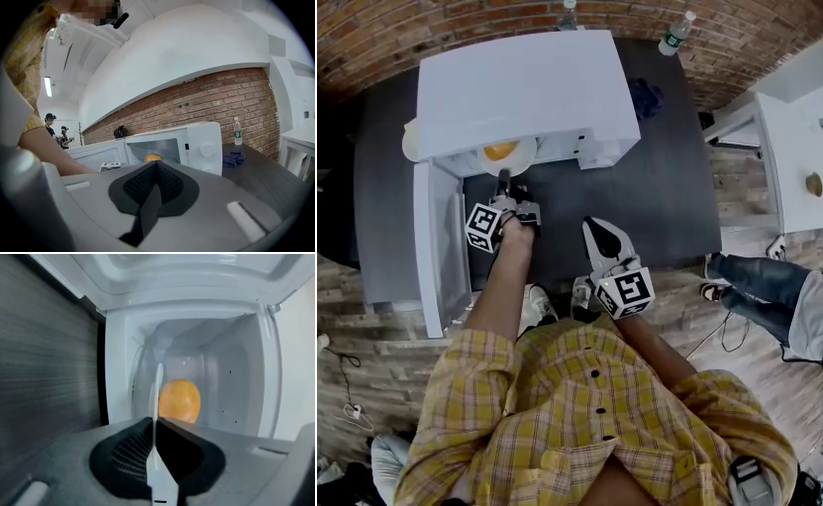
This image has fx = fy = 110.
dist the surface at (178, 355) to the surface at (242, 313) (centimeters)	27.0
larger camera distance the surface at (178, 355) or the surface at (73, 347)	surface at (178, 355)
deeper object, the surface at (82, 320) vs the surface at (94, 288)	surface at (82, 320)
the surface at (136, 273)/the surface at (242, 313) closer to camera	surface at (136, 273)
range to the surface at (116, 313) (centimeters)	12.1
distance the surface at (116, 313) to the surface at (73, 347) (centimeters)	6.9
